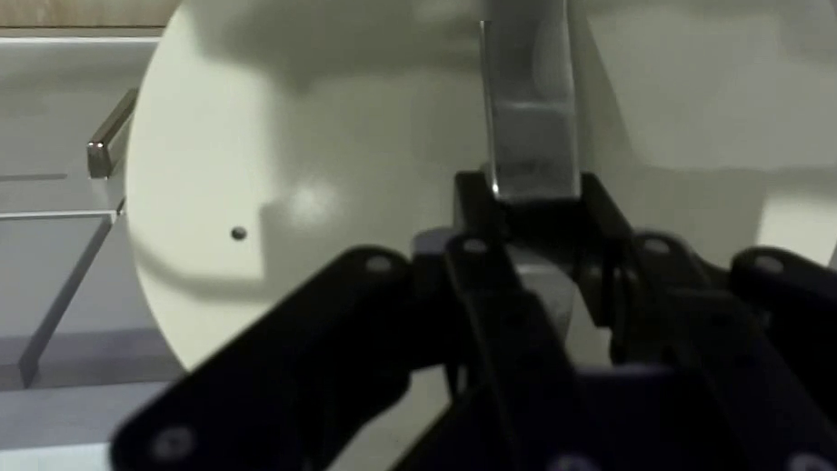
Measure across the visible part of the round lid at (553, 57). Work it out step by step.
True span ≈ 17.9 cm
Edges: (132, 126), (833, 12)
Apparent span = √((833 − 132)² + (126 − 12)²) = 710 px
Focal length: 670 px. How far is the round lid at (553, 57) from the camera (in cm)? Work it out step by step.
Depth = focal length × true span / apparent span = 670 × 17.9 / 710 = 16.9 cm
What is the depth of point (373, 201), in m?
0.177
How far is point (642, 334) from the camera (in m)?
0.115
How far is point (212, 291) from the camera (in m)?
0.179
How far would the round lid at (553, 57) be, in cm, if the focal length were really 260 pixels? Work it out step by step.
Depth = focal length × true span / apparent span = 260 × 17.9 / 710 = 6.6 cm
